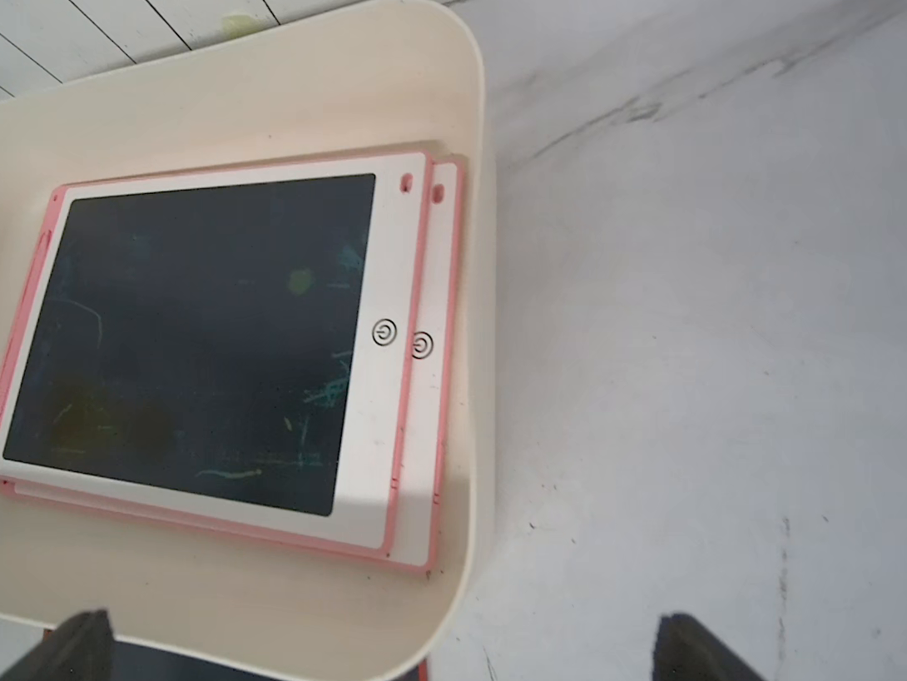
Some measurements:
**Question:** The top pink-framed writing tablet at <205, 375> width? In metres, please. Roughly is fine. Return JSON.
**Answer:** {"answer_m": 0.18}

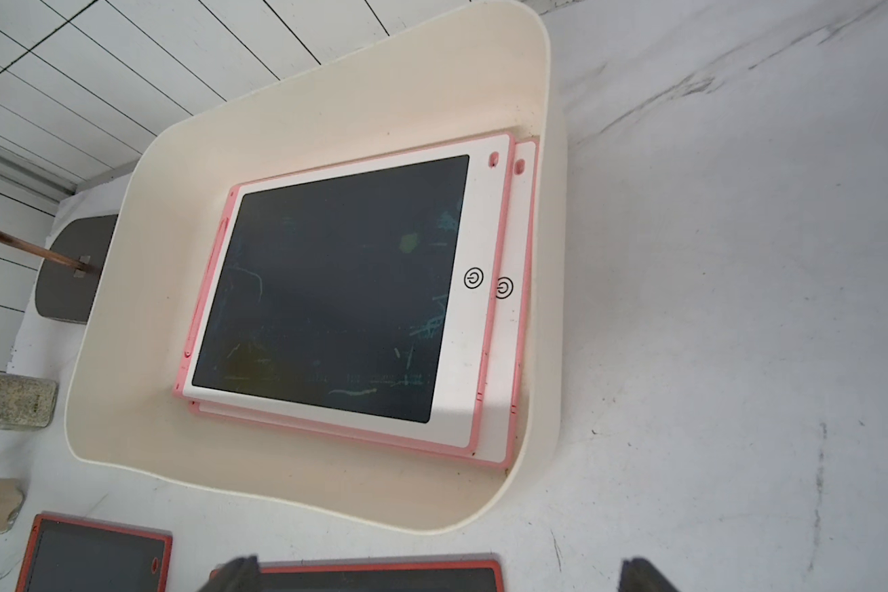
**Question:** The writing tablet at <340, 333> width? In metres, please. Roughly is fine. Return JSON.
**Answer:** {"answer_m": 0.19}

